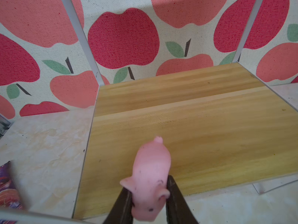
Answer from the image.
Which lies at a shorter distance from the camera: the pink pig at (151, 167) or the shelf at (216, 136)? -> The pink pig.
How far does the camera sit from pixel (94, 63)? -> 22.2 cm.
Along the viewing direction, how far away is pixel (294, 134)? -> 15.0 cm.
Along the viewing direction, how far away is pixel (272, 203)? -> 23.8 cm.
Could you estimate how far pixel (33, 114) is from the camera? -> 46.4 cm.
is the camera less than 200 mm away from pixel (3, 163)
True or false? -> False.
